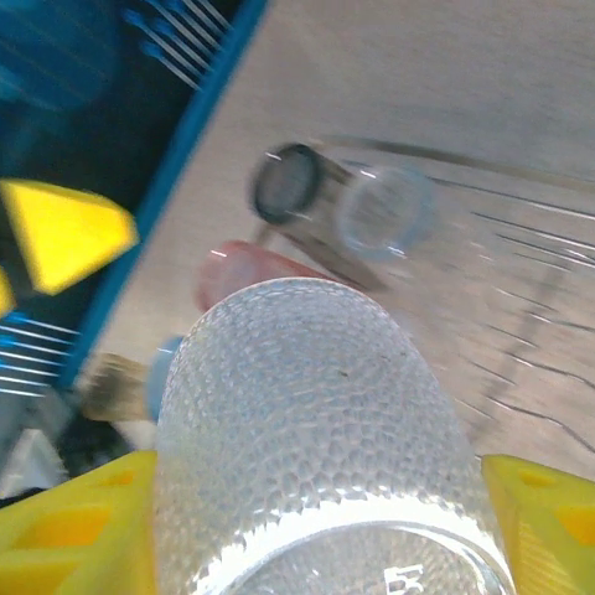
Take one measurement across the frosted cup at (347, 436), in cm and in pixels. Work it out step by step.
Actual size ≈ 5.5 cm
Endpoints: (158, 436), (462, 436)
Size in the image = 462 - 158 = 304 px
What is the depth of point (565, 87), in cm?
42.1
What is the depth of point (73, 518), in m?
0.071
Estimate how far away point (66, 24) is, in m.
0.608
